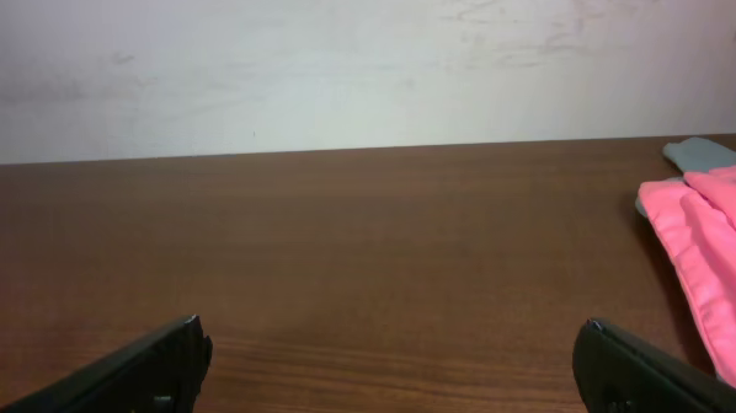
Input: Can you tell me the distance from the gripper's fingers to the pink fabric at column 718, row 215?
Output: 0.356 meters.
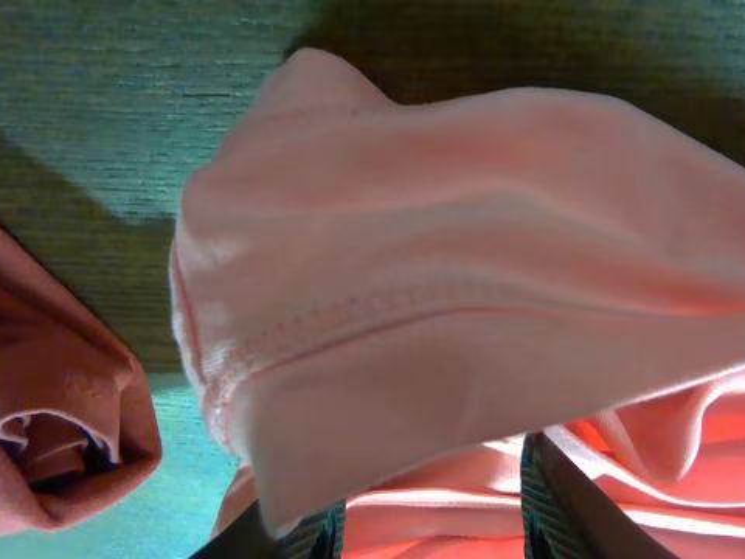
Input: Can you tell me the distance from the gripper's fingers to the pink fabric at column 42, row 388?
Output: 0.087 meters.
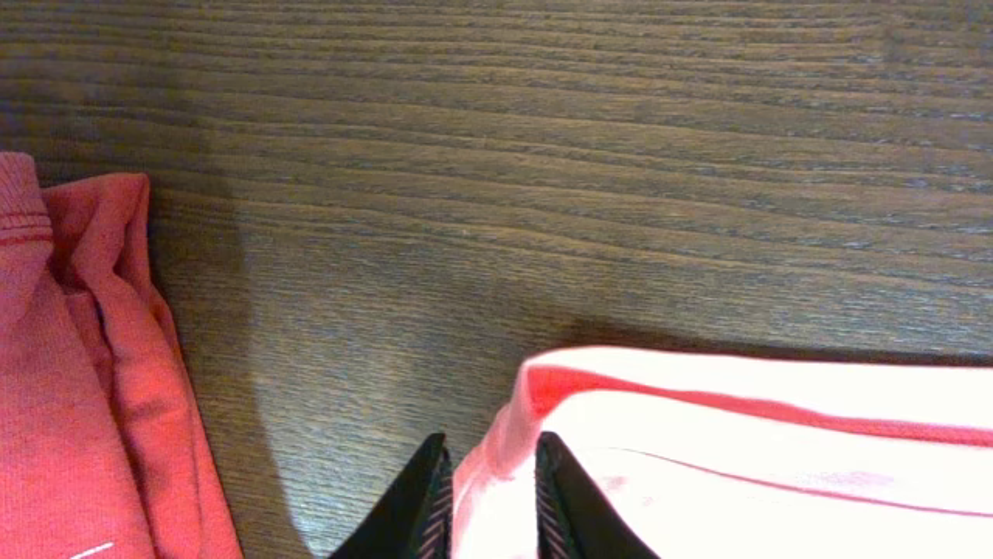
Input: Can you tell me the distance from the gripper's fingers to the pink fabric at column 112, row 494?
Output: 0.102 meters.
